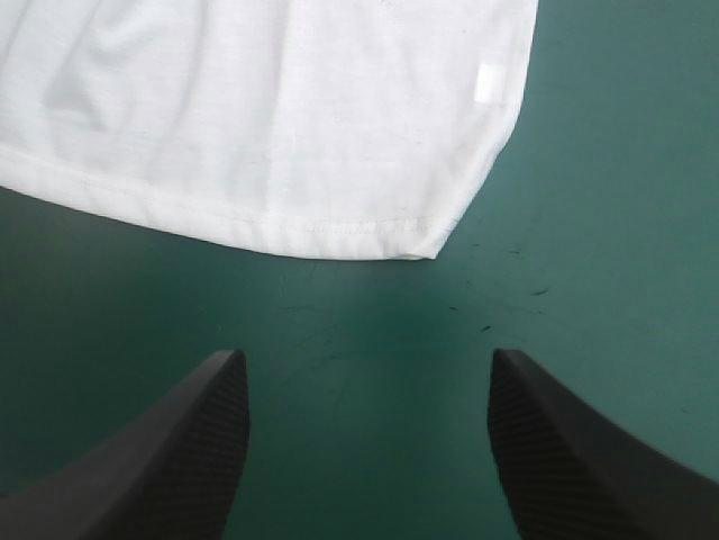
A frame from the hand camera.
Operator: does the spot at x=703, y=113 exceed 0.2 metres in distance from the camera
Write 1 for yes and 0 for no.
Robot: 1
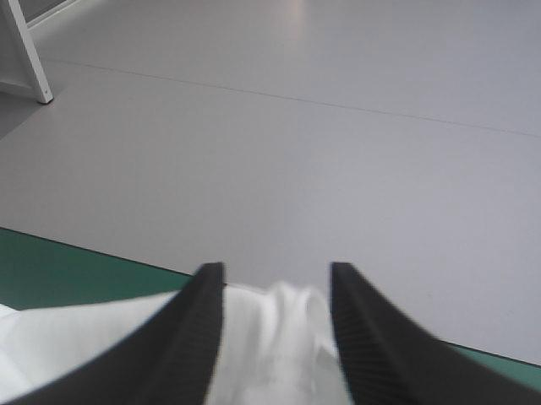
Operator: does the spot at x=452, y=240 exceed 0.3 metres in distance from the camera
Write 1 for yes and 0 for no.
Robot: 1
